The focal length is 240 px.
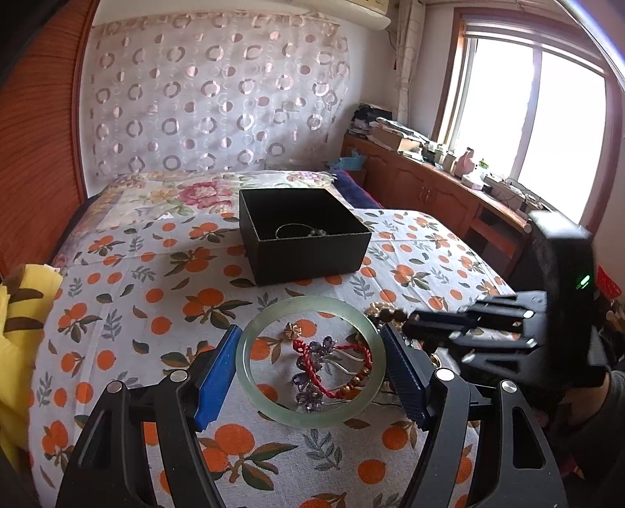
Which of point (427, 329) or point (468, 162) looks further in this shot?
point (468, 162)

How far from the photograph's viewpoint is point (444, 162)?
152.9 cm

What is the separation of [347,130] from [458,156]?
44.81 inches

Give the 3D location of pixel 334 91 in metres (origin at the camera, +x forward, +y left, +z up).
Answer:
(1.769, -0.206, 1.590)

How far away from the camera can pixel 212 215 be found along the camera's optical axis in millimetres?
345

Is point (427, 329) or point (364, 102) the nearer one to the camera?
point (427, 329)

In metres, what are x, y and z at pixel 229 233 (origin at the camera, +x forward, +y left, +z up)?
(0.318, 0.115, 0.046)

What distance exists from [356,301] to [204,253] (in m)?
0.190

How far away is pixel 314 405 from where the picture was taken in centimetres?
15.7

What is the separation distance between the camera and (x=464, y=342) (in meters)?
0.138

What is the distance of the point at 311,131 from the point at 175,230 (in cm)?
203.3

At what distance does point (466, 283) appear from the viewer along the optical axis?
1.051 feet

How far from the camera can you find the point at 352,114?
6.530ft

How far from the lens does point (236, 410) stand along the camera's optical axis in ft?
0.476

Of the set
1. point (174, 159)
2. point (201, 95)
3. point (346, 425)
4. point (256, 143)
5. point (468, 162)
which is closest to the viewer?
point (346, 425)

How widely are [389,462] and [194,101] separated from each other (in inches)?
86.01

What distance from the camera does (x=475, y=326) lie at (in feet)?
0.539

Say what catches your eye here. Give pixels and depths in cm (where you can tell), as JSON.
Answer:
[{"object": "purple flower hairpin", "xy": [313, 360], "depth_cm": 17.5}, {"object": "pale green jade bangle", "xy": [270, 406]}, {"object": "red cord bracelet", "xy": [332, 371]}, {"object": "black open-topped box", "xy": [309, 250], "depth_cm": 24.1}, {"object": "thin chain bracelet", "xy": [297, 231]}]
